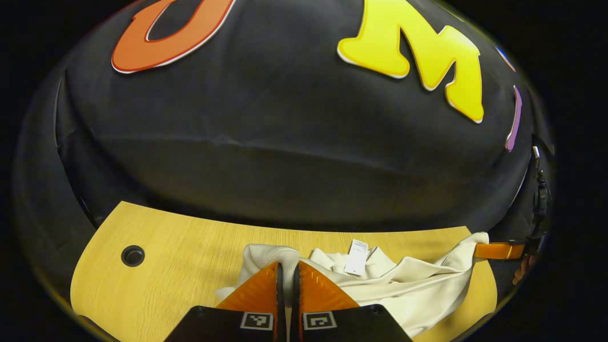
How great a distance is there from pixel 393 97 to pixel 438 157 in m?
0.143

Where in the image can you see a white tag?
(358, 257)

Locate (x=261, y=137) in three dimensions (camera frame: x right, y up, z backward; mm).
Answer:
(-61, 56, -260)

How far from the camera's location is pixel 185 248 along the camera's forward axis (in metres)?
0.226

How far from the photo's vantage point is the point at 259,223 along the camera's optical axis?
336mm

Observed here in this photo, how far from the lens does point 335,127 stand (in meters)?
0.259

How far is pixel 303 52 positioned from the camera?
20.0 cm

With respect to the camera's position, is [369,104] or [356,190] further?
[356,190]

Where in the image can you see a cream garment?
(411,290)

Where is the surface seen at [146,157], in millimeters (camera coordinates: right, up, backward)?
(-305, 40, -259)

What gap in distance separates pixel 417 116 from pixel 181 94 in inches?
14.67

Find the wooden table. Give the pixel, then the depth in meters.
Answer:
[178, 265], 0.198 meters

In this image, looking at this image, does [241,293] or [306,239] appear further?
[306,239]

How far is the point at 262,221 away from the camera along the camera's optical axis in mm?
334

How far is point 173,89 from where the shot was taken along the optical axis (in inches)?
8.07

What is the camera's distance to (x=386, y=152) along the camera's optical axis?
28.5 cm

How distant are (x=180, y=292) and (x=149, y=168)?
0.270 m

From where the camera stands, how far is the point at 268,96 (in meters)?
0.231

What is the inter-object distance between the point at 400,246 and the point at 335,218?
142 millimetres
